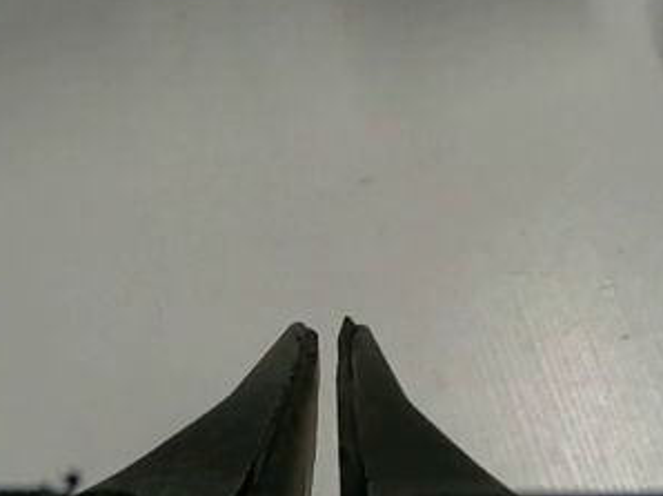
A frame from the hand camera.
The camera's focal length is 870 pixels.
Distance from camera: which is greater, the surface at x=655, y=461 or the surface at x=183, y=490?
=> The more distant is the surface at x=655, y=461.
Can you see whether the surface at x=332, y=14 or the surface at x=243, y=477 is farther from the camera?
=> The surface at x=332, y=14 is deeper.
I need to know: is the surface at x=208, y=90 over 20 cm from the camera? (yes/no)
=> Yes.
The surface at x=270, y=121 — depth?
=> 43.9 cm.
